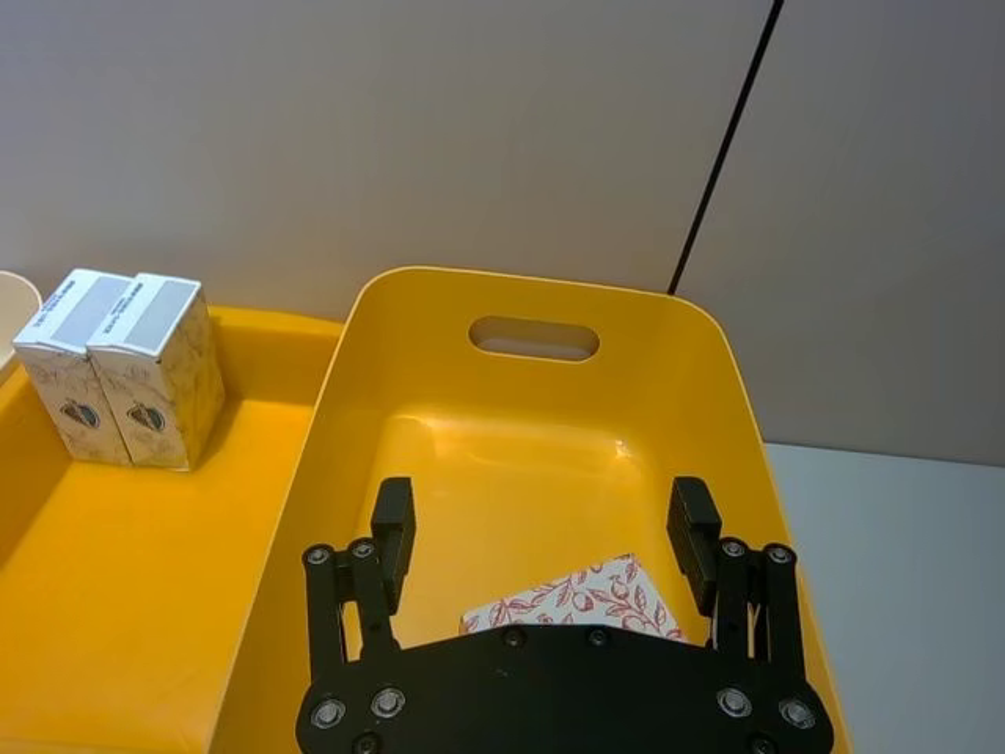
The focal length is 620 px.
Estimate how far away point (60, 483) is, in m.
0.35
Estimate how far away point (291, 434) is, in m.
0.40
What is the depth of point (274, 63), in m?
0.28
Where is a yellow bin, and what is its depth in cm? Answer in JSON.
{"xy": [542, 451], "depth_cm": 41.6}
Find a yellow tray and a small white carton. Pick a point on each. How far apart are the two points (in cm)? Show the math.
Yellow tray: pixel (131, 566), depth ≈ 33.0 cm
Small white carton: pixel (151, 349), depth ≈ 30.1 cm
Difference across the image ≈ 11.9 cm
Depth difference = 33.0 − 30.1 = 2.9 cm
Total distance = √(difference across the image² + depth difference²) = √(11.9² + 2.9²) = 12.2 cm
